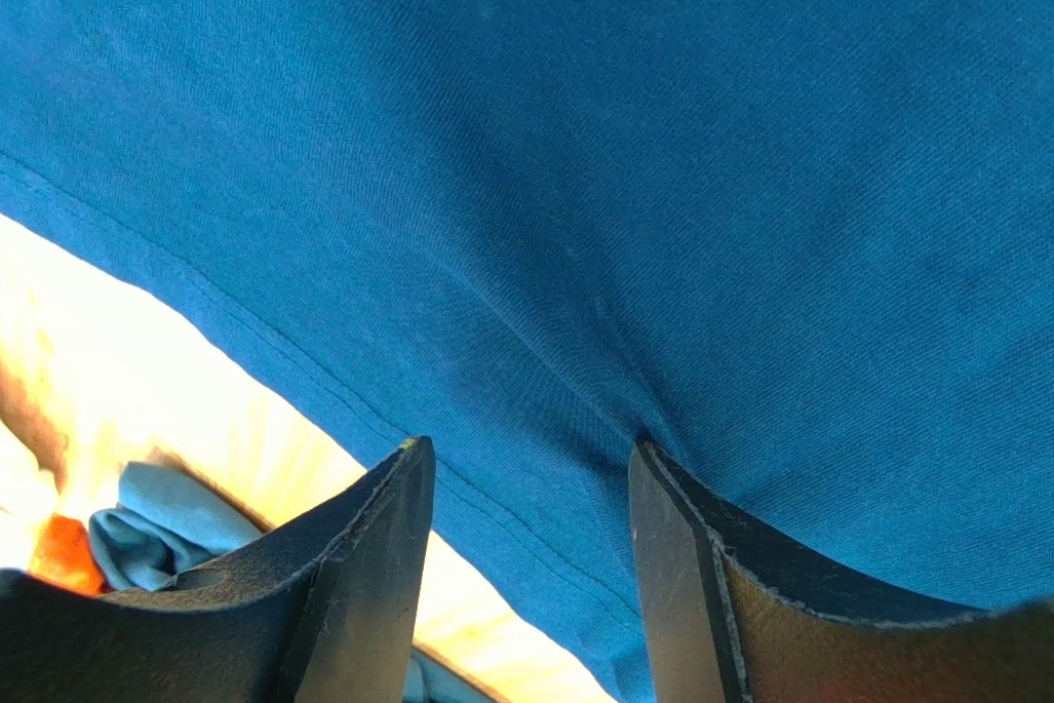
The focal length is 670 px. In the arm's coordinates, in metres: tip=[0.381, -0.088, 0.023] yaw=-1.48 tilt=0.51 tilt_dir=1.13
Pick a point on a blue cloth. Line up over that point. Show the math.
Blue cloth: at (172, 526)
Going straight down, the gripper lands at: (559, 422)
Gap right in the image ≈ -0.146 m
Gap up in the image ≈ -0.088 m
Image right, in the arm's axes = (cos(yaw), sin(yaw)) = (cos(-1.48), sin(-1.48)) = (0.091, -0.996)
Image up, in the arm's axes = (-sin(yaw), cos(yaw)) = (0.996, 0.091)
Move = gap right * image right + gap up * image up = -0.146 * (0.091, -0.996) + (-0.088) * (0.996, 0.091) = (-0.101, 0.137) m
Goal = tip + move = (0.381, -0.088) + (-0.101, 0.137) = (0.280, 0.049) m
Length of the move = sqrt((-0.101)^2 + 0.137^2) = 0.170 m
Lined up already (within 0.02 m)? 0.170 >= 0.02, so no
